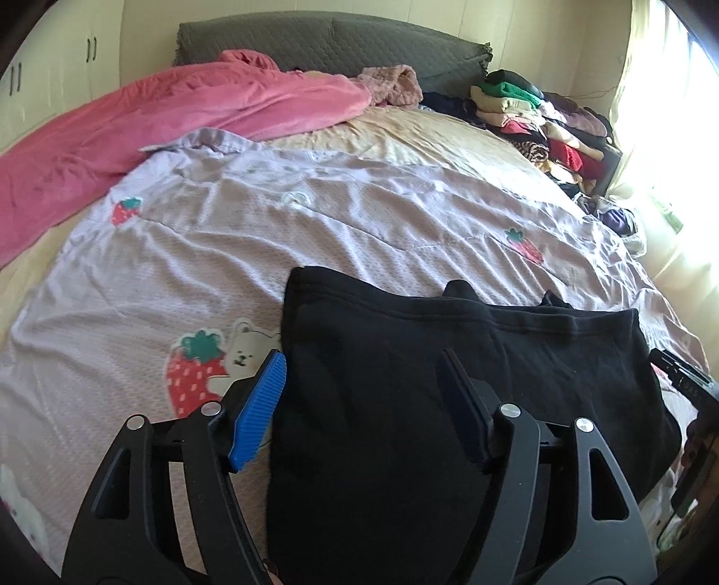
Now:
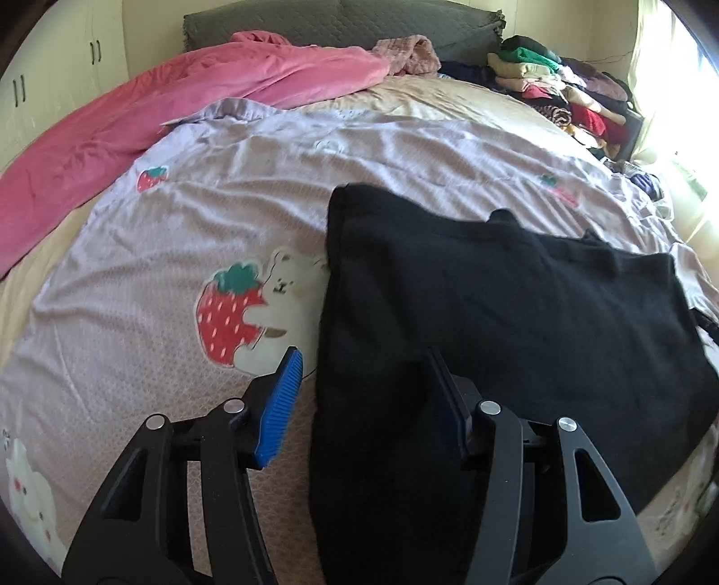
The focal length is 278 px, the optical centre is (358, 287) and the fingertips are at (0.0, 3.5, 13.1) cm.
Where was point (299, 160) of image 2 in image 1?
[265, 214]
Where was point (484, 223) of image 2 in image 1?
[437, 298]
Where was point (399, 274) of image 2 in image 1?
[345, 363]
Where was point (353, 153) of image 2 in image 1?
[319, 209]
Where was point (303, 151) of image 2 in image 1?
[270, 204]
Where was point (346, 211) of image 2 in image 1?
[300, 295]
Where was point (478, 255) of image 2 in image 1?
[426, 337]
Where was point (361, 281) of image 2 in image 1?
[310, 369]
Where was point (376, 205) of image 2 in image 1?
[329, 289]
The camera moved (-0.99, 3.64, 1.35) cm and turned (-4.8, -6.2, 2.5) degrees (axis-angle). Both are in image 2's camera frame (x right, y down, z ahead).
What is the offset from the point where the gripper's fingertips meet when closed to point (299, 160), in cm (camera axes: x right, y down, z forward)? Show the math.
Same point in image 1: (265, 214)
Lens distortion: too large to triangulate
Estimated depth ≈ 26.5 cm
Right of the camera ≈ -6.3 cm
Down from the camera ≈ -13.2 cm
Offset = (right, down, depth) - fingertips = (-6.3, -13.2, 26.5) - (0.0, 3.5, 13.1) = (-6.3, -16.7, 13.4) cm
Between the fingers? no
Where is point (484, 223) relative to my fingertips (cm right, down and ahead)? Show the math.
Same point in image 1: (437, 298)
Lens distortion: too large to triangulate
Estimated depth ≈ 18.5 cm
Right of the camera ≈ 9.2 cm
Down from the camera ≈ -4.7 cm
Offset = (right, down, depth) - fingertips = (9.2, -4.7, 18.5) - (0.0, 3.5, 13.1) = (9.2, -8.2, 5.4) cm
Between the fingers? no
